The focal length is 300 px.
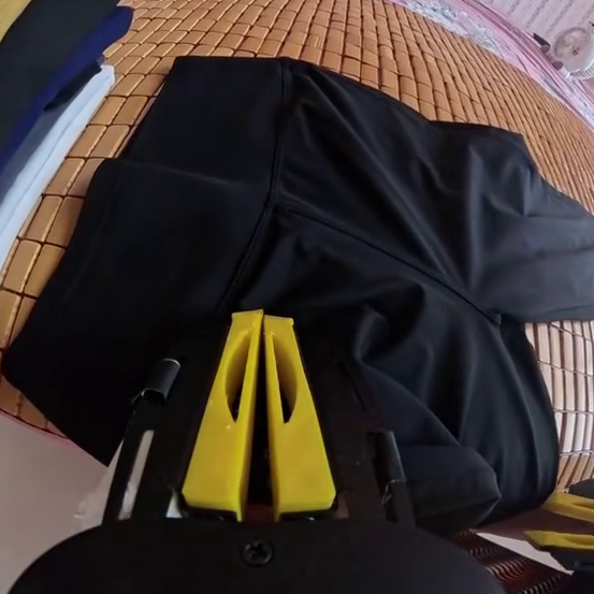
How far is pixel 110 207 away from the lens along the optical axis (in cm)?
19.3

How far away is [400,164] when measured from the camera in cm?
26.5

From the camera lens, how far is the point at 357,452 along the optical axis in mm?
69

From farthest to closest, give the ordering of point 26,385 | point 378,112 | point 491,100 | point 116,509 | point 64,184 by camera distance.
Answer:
1. point 491,100
2. point 378,112
3. point 64,184
4. point 26,385
5. point 116,509

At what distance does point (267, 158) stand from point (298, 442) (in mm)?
222

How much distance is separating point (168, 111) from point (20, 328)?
22.0cm

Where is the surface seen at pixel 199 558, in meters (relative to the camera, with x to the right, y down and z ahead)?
(-0.017, 0.047, 0.040)

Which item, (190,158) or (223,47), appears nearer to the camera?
(190,158)

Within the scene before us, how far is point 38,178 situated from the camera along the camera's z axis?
0.18m

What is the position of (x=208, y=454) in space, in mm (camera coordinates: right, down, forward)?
(-21, 38, 65)

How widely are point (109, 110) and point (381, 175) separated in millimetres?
271

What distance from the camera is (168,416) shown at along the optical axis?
2.85 inches

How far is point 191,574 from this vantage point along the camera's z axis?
1.47 inches

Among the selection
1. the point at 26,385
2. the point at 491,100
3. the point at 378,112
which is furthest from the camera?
the point at 491,100

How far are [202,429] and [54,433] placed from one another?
170mm

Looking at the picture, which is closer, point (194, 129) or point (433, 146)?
point (194, 129)

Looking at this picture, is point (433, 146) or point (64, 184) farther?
point (433, 146)

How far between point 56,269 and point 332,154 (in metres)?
0.24

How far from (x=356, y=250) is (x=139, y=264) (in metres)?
0.15

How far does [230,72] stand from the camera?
0.26 metres

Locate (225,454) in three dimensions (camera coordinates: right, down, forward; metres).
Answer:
(-0.017, 0.038, 0.066)

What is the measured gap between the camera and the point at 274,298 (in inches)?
7.76

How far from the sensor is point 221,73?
25.5 cm
